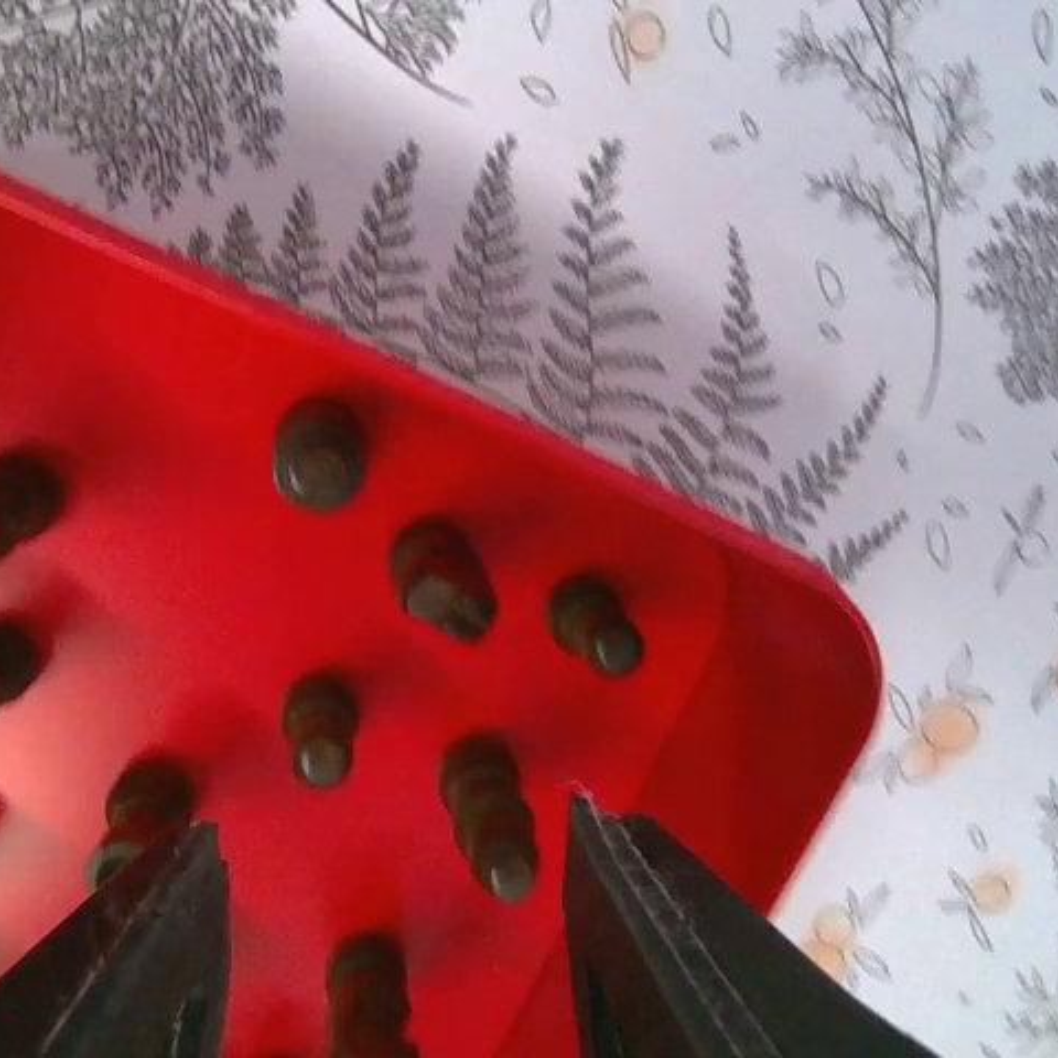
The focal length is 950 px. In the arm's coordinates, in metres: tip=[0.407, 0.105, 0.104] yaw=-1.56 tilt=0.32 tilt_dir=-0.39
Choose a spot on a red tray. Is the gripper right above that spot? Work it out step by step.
Red tray: pixel (783, 662)
Going straight down, the gripper lands at: (365, 641)
Offset right in the image ≈ 0.070 m
Offset up in the image ≈ 0.000 m
Image right, in the arm's axes = (cos(yaw), sin(yaw)) = (cos(-1.56), sin(-1.56)) = (0.011, -1.000)
Image up, in the arm's axes = (-sin(yaw), cos(yaw)) = (1.000, 0.011)
Move = offset right × image right + offset up × image up = 0.070 × (0.011, -1.000) + 0.000 × (1.000, 0.011) = (0.001, -0.070) m
Target = tip + move = (0.407, 0.105) + (0.001, -0.070) = (0.408, 0.035) m
Distance to move = √(0.001² + (-0.070)²) = 0.070 m
Lined up (within 0.02 m)? 0.070 ≥ 0.02, so no
